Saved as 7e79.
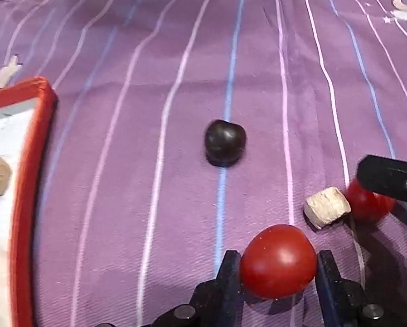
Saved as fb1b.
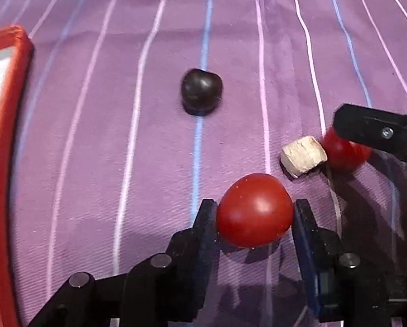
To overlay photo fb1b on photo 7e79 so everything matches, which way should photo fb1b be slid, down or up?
Down.
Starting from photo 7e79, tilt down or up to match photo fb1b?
Down.
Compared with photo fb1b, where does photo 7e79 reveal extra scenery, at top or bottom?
Top.
